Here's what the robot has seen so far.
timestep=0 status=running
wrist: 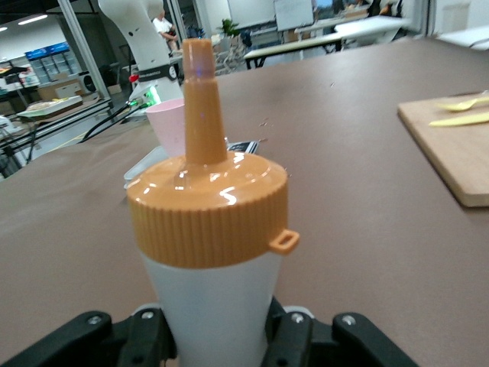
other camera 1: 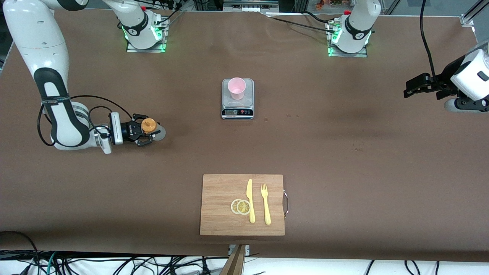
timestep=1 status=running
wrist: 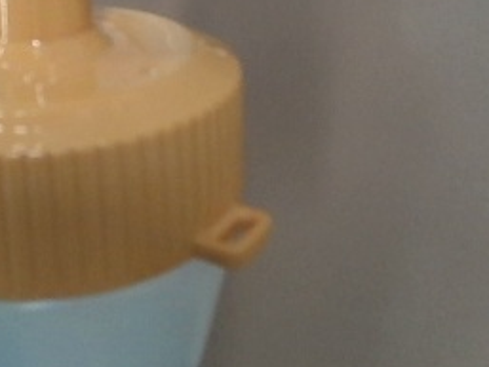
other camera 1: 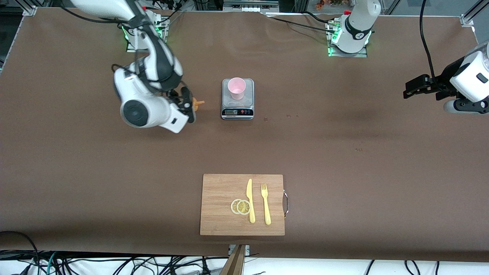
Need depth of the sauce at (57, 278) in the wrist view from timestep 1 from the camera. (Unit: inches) Maybe 3.6 inches.
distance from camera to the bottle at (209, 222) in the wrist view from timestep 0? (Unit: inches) Estimated at 3.1 inches.
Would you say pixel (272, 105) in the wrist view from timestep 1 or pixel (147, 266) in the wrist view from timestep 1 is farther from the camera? Pixel (272, 105) in the wrist view from timestep 1.
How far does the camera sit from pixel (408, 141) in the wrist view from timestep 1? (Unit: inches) The camera is 11.3 inches from pixel (408, 141) in the wrist view from timestep 1.
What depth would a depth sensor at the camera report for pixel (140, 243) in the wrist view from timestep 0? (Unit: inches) That's 3.5 inches.
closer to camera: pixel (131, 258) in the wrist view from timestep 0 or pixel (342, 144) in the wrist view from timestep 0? The closer one is pixel (131, 258) in the wrist view from timestep 0.
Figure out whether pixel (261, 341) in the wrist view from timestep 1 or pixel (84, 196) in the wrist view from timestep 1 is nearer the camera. That's pixel (84, 196) in the wrist view from timestep 1.
